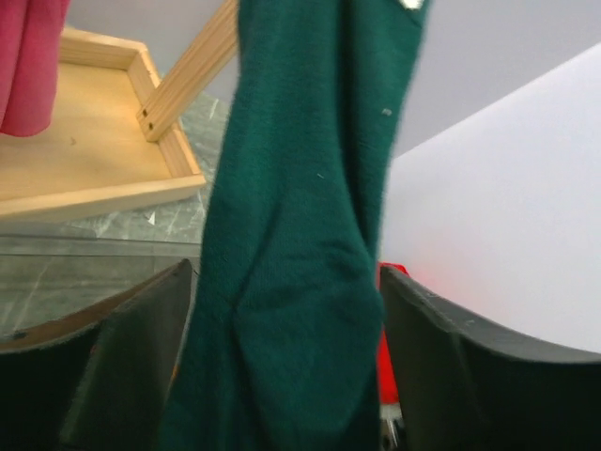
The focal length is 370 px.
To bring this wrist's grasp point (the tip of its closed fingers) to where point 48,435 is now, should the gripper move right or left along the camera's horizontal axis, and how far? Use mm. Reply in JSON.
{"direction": "left", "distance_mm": 40}

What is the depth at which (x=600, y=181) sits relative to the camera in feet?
2.242

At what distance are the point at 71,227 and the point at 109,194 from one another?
0.201 ft

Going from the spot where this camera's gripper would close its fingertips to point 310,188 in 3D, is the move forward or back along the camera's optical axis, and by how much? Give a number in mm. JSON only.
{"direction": "back", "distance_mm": 41}

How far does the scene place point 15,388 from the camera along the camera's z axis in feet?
0.185

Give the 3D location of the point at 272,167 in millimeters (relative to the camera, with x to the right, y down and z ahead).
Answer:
(-8, -18, 108)

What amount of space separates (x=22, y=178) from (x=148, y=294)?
0.408 meters

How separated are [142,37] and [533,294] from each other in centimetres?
85.1

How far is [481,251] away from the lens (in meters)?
0.810

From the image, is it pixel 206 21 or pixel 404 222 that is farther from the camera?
pixel 404 222

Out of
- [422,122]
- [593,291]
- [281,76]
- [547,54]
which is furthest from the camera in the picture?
[422,122]

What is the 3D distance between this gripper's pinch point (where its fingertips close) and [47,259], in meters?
0.369

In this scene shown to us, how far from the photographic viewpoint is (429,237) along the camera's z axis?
0.904 meters

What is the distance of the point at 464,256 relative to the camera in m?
0.834

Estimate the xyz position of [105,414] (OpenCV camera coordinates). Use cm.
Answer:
(-4.4, 4.2, 8.2)

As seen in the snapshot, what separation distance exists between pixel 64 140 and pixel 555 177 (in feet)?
2.825

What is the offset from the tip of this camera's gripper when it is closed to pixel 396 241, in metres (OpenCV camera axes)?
(0.262, 0.017, 0.816)

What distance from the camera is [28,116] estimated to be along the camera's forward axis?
1.132ft

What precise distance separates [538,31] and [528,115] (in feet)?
0.571

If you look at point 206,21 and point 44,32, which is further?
point 206,21

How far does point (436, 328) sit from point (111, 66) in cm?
61.9

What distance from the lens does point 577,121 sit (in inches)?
28.62

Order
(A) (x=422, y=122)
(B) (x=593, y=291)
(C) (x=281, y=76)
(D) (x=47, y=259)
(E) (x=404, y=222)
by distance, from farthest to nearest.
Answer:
1. (E) (x=404, y=222)
2. (A) (x=422, y=122)
3. (B) (x=593, y=291)
4. (D) (x=47, y=259)
5. (C) (x=281, y=76)

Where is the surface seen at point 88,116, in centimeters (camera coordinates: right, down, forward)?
(-28.5, -15.0, 49.3)

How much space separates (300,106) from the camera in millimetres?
111

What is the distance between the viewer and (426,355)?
0.089m

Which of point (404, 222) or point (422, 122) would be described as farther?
point (404, 222)
